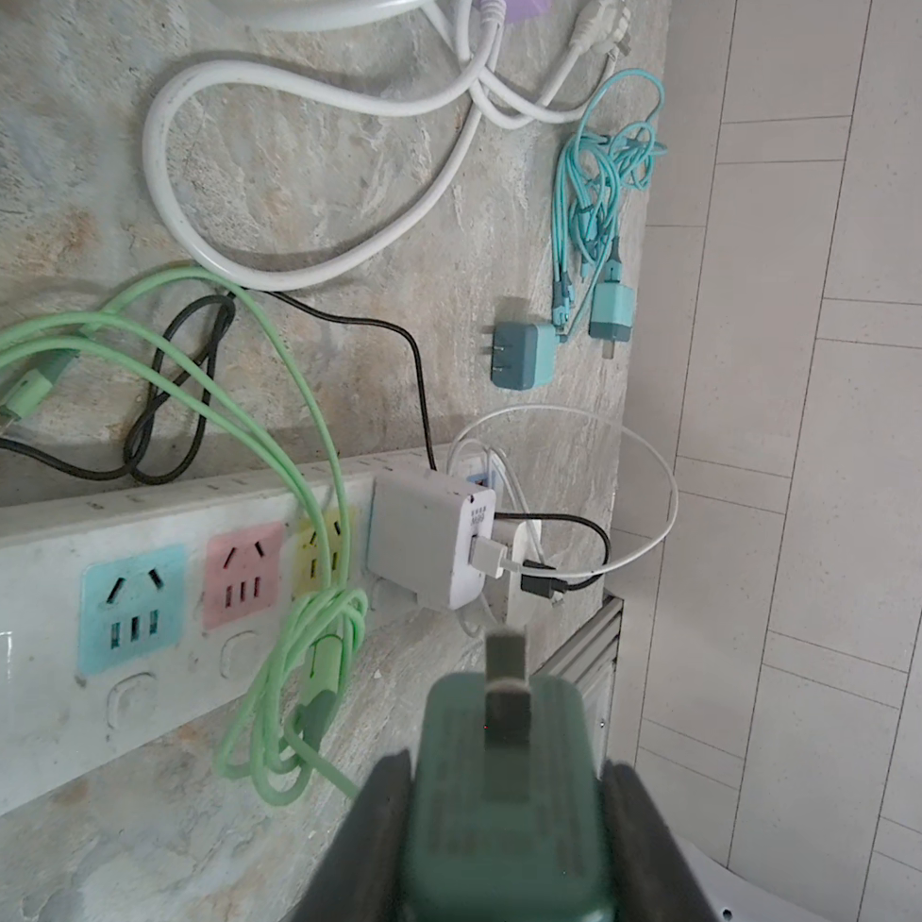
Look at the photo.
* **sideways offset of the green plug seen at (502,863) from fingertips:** Right by 2 millimetres.
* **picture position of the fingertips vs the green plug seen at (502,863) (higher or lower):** Higher.
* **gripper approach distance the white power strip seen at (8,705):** 67 millimetres.
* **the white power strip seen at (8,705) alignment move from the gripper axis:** Left by 135 millimetres, down by 58 millimetres.
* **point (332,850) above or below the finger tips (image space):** Below.
